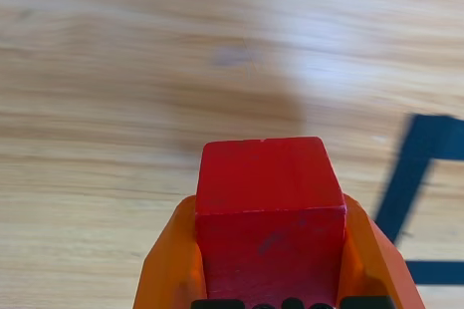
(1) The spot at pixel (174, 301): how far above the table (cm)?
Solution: 8.3
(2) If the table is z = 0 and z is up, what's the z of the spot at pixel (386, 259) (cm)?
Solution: 7.6
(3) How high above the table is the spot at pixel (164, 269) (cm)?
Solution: 7.2
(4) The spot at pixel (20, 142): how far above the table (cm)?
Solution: 0.0
